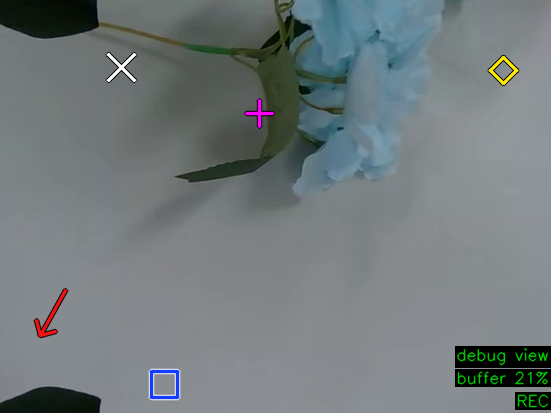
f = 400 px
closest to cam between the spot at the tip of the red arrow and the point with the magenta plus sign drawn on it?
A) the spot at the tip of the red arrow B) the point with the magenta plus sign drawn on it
A
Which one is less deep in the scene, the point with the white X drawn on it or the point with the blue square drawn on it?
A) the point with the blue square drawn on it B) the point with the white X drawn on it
A
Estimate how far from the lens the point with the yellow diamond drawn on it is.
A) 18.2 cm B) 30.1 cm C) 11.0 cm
B
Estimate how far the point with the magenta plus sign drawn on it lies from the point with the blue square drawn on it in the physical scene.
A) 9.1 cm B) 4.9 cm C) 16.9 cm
C
